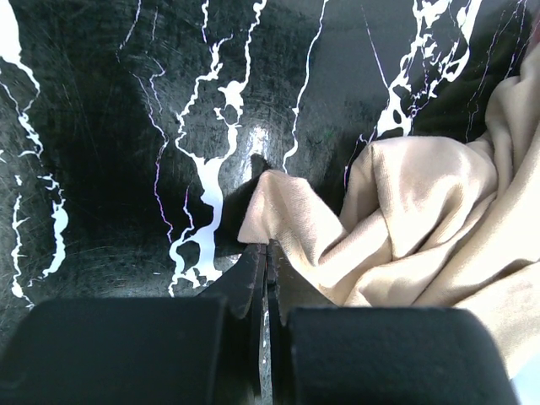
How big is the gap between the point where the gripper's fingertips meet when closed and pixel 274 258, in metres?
0.034

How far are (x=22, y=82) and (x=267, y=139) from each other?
7.9cm

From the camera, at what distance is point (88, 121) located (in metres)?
0.098

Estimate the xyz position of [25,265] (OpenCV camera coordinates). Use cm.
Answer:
(-7.8, 1.9, 10.4)

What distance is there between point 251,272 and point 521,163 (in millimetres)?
155

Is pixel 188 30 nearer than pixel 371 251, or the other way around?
pixel 188 30

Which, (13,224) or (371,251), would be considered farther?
(371,251)

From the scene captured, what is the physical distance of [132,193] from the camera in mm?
113

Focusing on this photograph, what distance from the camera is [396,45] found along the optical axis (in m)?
0.149

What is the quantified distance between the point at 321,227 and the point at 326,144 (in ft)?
0.131

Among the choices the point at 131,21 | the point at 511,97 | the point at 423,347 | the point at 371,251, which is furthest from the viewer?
the point at 511,97

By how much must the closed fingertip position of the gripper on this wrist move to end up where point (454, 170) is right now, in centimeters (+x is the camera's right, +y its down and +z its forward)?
(8.8, -3.6, 0.4)

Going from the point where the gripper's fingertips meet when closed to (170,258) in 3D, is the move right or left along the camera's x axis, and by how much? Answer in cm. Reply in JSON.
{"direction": "left", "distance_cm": 3.8}

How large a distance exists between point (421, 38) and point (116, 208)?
0.155 meters

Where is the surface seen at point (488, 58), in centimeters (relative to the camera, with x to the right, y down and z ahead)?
(12.7, -8.6, 19.0)

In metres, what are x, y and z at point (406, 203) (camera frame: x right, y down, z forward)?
(0.061, -0.001, 0.149)

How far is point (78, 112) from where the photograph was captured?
0.095 m

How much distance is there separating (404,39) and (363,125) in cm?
4.2

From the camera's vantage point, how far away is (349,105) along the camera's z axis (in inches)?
5.83

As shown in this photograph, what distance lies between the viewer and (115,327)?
0.108 ft

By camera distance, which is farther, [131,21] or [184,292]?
[184,292]

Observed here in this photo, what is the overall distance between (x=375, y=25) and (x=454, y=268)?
12.0 centimetres

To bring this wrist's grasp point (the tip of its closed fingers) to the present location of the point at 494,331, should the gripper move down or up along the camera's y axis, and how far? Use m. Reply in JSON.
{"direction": "down", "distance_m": 0.043}

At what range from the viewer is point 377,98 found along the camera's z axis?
6.13 inches

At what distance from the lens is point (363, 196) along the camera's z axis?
16.0 cm

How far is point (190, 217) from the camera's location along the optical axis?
12.8 cm

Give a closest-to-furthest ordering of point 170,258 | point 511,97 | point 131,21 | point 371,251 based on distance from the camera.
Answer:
point 131,21 → point 170,258 → point 371,251 → point 511,97
